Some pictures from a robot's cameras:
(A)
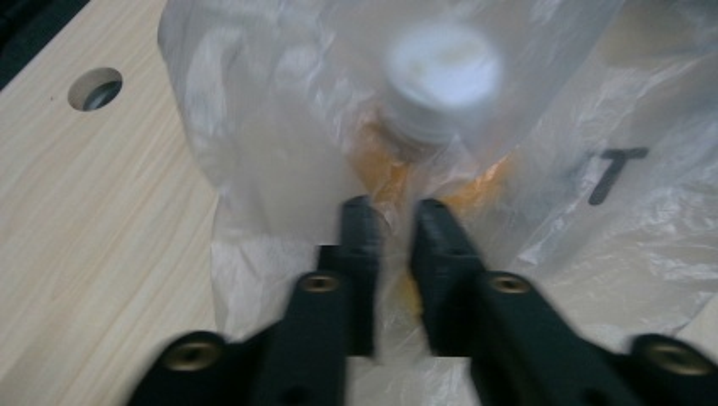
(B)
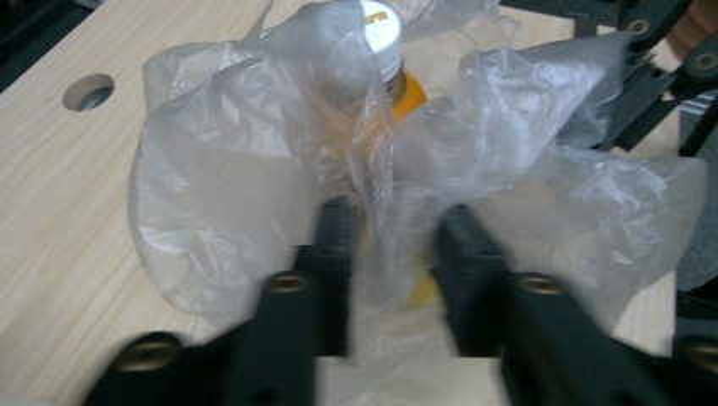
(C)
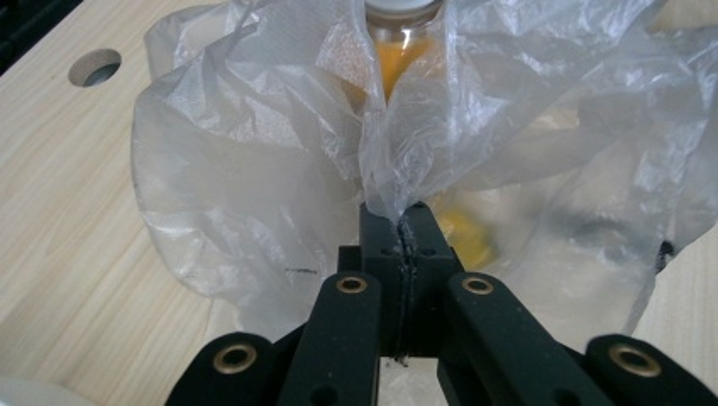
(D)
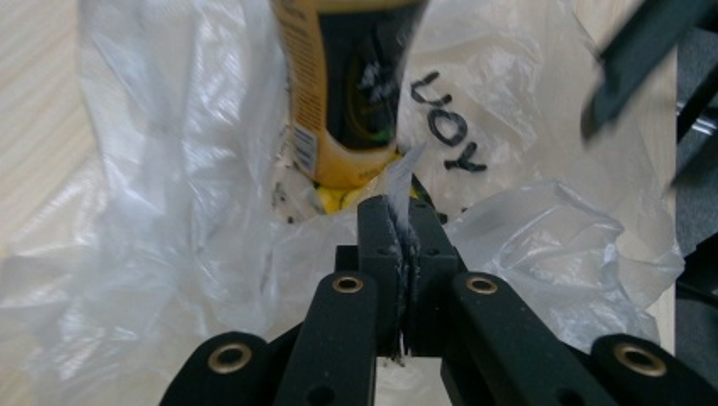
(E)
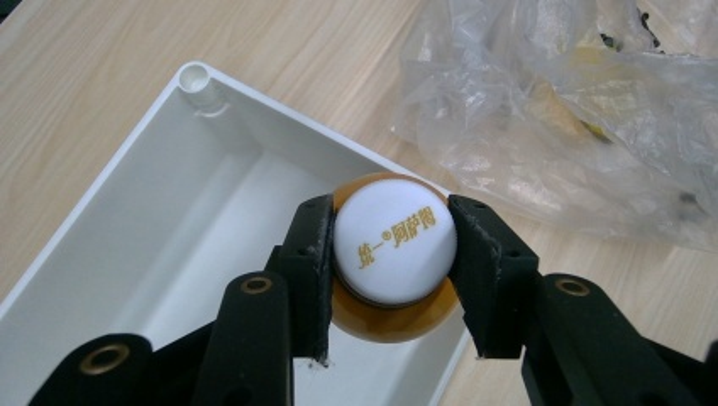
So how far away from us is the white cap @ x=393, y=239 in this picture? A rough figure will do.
About 4 inches from the camera.
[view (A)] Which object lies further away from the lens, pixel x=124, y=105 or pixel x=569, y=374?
Pixel x=124, y=105.
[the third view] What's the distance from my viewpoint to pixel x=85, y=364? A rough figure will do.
About 9 inches.
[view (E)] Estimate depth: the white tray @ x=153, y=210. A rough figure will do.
About 9 inches from the camera.
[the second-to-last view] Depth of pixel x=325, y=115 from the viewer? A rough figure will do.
6 inches, roughly.
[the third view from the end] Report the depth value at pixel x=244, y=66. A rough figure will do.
Estimated at 6 inches.
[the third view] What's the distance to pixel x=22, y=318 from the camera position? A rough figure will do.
9 inches, roughly.
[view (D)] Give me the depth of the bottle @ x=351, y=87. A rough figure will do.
I'd estimate 5 inches.
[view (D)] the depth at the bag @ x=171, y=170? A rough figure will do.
Estimated at 8 inches.
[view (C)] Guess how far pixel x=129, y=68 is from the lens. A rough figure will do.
Depth: 13 inches.
